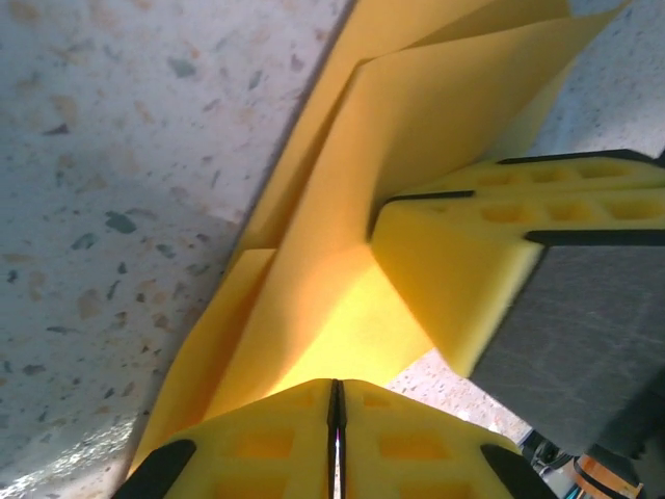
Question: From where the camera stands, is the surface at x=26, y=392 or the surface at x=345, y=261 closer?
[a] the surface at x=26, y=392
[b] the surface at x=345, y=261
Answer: [a]

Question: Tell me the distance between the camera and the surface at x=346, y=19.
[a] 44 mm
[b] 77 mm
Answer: [b]

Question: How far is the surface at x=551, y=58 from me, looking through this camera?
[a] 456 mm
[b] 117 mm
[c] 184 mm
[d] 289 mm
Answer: [b]

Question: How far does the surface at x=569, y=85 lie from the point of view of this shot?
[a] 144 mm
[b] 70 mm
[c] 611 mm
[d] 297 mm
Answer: [a]

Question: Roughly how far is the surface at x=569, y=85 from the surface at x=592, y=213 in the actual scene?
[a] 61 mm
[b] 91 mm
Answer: [b]

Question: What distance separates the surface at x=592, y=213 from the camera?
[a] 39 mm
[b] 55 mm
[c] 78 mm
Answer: [c]

